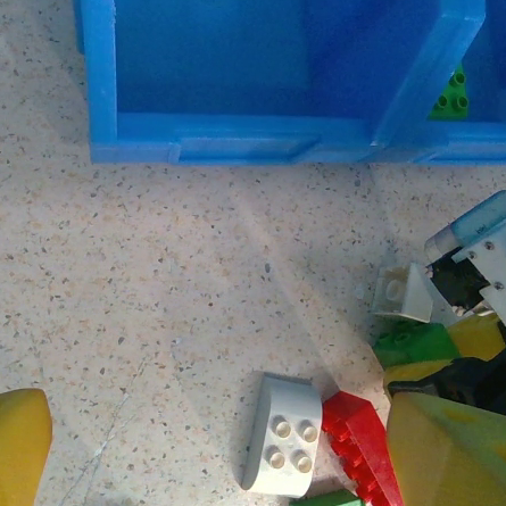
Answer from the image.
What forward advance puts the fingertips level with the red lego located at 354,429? 10.2 centimetres from the fingertips.
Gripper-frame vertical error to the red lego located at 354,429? Go 11.9 centimetres down.
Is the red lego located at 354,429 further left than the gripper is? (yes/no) no
